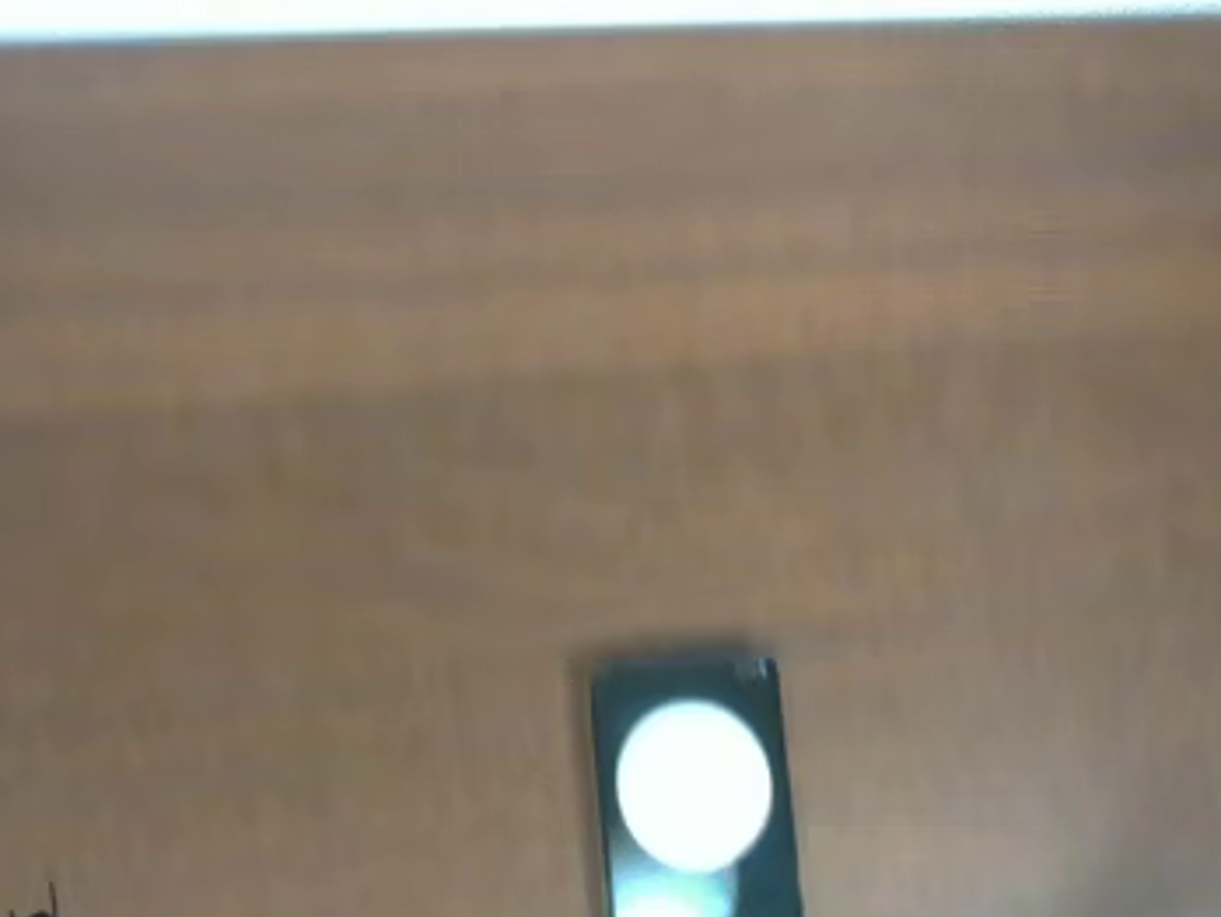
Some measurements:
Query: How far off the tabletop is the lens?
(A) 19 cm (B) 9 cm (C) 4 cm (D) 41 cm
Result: (D)
